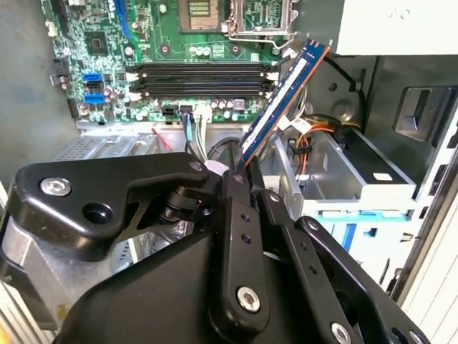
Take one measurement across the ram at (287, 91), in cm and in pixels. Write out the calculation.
Actual size ≈ 6.5 cm
Edges: (240, 165), (318, 43)
Apparent size = sqrt((318 - 240)^2 + (165 - 43)^2) = 145 px
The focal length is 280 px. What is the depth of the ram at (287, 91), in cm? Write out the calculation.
Distance = focal length * actual size / apparent size = 280 * 6.5 / 145 = 12.6 cm
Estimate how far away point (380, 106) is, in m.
0.308
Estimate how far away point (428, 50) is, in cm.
17.0
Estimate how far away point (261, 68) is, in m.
0.303
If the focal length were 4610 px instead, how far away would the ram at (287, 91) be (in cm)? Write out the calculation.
Distance = focal length * actual size / apparent size = 4610 * 6.5 / 145 = 206.7 cm
